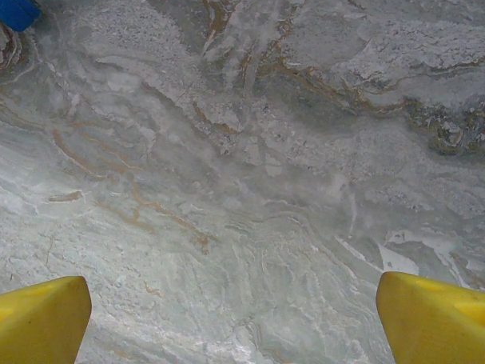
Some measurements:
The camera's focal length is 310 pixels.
> teleop check: sideways distance from claw to the blue cap @ (7, 2)? (in metres) Just the number. Positive means right.
-0.142
> Which way in the onboard image, up or down, gets the tool pointing at the blue cap @ (7, 2)?
up
> How far is it, along the gripper's heading, from the fingertips to the blue cap @ (7, 2)? (in metres) Just the number.
0.156
